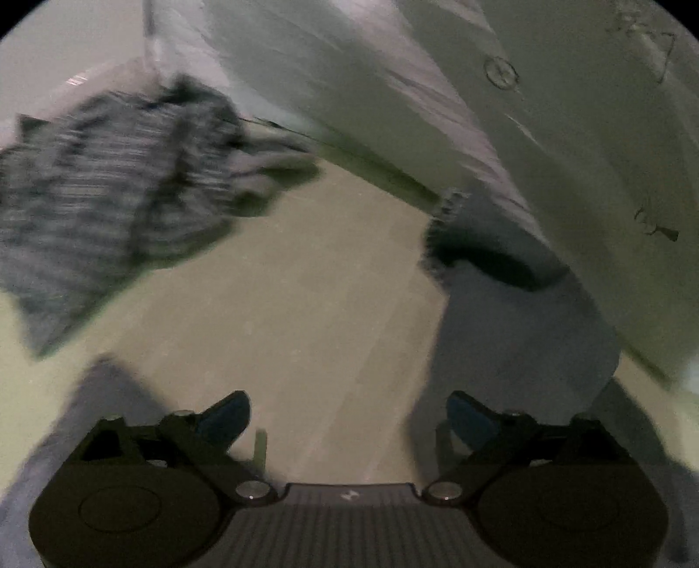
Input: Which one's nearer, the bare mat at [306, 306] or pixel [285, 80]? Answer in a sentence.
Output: Looking at the bare mat at [306, 306] and pixel [285, 80], what sits nearer the lens is the bare mat at [306, 306].
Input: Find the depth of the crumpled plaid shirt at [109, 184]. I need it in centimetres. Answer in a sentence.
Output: The estimated depth of the crumpled plaid shirt at [109, 184] from the camera is 15.9 centimetres.
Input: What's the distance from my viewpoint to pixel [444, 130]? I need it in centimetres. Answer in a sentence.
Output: From where the picture was taken, pixel [444, 130] is about 25.5 centimetres away.
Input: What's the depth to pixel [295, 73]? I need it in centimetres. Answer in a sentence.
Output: From the lens, pixel [295, 73] is about 28.6 centimetres away.
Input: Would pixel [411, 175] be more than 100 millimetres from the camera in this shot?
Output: yes
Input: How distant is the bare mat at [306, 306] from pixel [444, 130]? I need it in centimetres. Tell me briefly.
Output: Straight-line distance, pixel [444, 130] to the bare mat at [306, 306]: 20.5 centimetres.
